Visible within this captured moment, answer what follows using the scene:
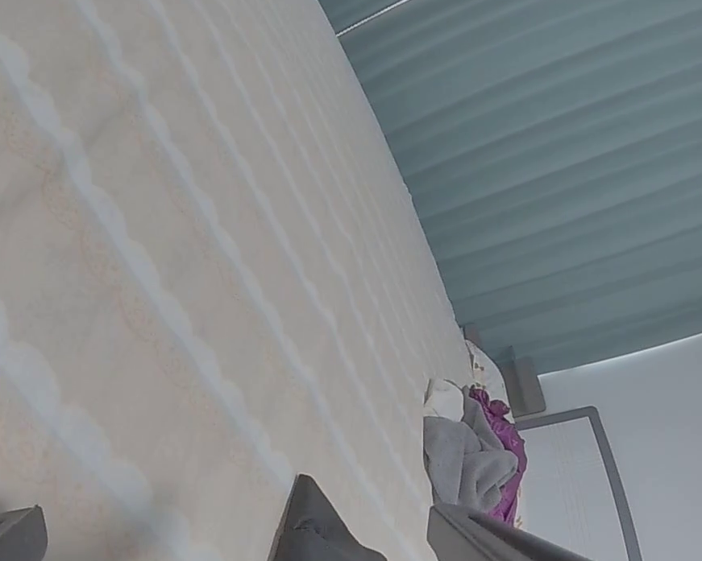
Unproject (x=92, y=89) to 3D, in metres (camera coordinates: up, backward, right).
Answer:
(0.099, -0.172, -0.122)

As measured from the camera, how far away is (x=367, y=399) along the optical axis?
1.307ft

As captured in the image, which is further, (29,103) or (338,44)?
(338,44)

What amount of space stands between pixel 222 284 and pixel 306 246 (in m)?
0.143

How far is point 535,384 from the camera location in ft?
6.062

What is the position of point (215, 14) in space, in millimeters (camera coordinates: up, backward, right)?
(254, -345, -114)

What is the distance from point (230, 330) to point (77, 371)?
0.103 metres

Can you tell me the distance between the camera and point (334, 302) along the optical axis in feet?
1.273

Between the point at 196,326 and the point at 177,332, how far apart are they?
0.047 feet

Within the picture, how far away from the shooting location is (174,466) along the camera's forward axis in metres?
0.155

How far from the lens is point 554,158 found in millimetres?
1544

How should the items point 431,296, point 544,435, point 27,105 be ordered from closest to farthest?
point 27,105
point 431,296
point 544,435

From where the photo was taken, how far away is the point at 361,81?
1516 mm

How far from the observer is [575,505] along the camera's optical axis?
1.284m

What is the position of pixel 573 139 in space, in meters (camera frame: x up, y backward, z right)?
(0.519, -1.497, 0.841)

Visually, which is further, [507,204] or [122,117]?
[507,204]

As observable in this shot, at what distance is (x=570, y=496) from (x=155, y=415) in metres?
1.604

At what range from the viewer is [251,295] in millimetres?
254

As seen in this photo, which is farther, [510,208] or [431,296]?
[510,208]

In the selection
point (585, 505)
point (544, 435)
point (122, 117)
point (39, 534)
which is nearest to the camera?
point (39, 534)

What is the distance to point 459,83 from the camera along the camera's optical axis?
1478mm

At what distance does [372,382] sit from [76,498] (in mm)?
340

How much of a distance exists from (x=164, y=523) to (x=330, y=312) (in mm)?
245
